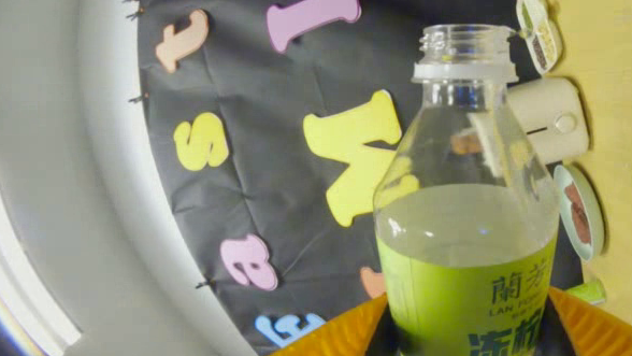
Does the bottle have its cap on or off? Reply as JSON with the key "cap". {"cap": "off"}
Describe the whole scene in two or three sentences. A clear plastic bottle with a green label is in the foreground, between orange gripper fingers at the bottom of the view. Behind it is a black sheet with colourful letters on it. A light wooden surface on the right holds a cream-coloured object and some small dishes.
Depth to the point at (554, 118), please. Give it in inches. Round it. Answer in JSON. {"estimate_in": 15}
What's the z-distance of the surface at (388, 152) from the camera? Give it in inches. Round it. Answer in JSON. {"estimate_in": 34}
How far are the point at (554, 118) and the bottle at (465, 230) from each other? Give it in inches. Round it. Answer in JSON. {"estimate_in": 16}
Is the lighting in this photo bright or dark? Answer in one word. Bright
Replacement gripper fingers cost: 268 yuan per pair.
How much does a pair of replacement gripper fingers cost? A pair of replacement gripper fingers costs 268 yuan.
